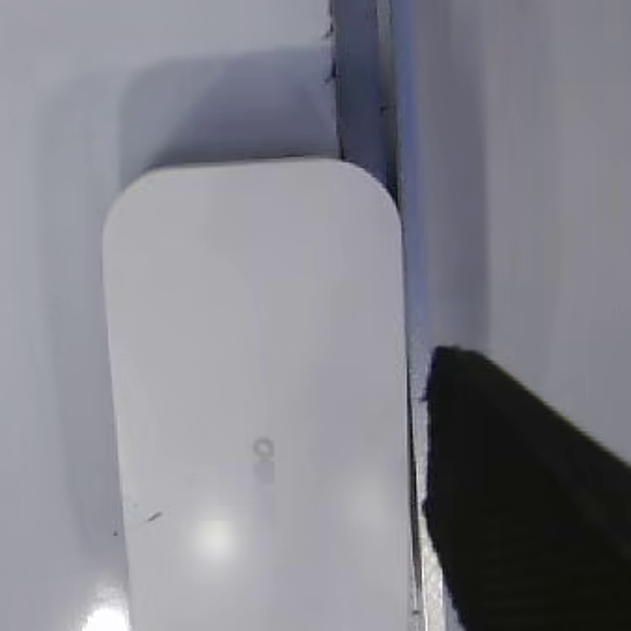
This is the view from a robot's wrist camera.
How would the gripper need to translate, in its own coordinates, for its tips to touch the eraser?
Right 1.8 cm, down 4.9 cm, forward 6.3 cm
